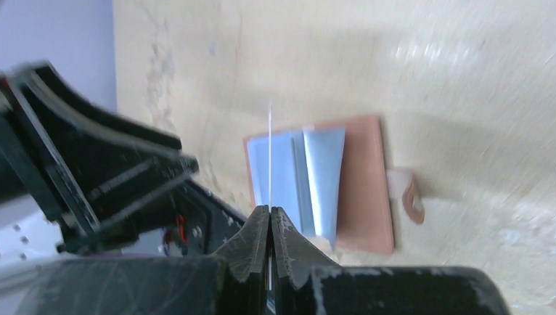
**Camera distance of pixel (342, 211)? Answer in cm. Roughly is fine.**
26 cm

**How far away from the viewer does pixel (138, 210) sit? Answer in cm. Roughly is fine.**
43 cm

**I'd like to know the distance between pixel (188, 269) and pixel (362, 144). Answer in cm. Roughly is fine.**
22 cm

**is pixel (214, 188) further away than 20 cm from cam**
Yes

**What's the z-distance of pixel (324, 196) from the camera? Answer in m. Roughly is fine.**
0.26 m

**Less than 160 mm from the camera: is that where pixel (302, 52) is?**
No

